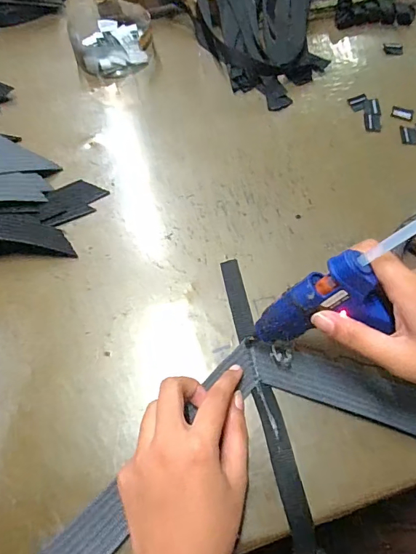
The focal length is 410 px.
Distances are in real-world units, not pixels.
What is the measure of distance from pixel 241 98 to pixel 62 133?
0.207 m

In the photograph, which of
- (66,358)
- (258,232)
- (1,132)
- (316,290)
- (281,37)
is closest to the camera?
(316,290)

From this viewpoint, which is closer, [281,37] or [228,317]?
[228,317]

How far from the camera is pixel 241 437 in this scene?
1.012 feet

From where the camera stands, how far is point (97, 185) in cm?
42.2

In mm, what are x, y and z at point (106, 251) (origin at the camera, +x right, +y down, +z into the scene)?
(-94, -24, 390)

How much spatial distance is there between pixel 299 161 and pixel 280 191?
46mm

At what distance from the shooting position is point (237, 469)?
289 mm

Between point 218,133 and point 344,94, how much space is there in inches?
6.52

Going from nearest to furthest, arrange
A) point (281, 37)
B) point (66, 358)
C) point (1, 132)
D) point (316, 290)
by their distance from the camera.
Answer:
point (316, 290)
point (66, 358)
point (1, 132)
point (281, 37)

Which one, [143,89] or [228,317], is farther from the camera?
[143,89]

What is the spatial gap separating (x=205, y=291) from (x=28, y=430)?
6.85 inches

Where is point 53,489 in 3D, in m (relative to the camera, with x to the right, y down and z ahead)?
(-0.109, 0.150, 0.309)

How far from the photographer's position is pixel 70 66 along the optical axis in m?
0.493

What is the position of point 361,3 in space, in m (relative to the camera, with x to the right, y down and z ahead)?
(0.209, -0.372, 0.531)

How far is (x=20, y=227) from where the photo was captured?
0.393 meters

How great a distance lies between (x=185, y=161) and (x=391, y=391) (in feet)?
0.963

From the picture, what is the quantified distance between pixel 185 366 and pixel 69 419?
9.6 centimetres

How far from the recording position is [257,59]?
48.4cm

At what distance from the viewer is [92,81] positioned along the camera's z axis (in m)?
0.488

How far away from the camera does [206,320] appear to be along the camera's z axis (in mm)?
362

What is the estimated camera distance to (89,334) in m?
0.351

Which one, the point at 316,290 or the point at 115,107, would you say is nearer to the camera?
the point at 316,290
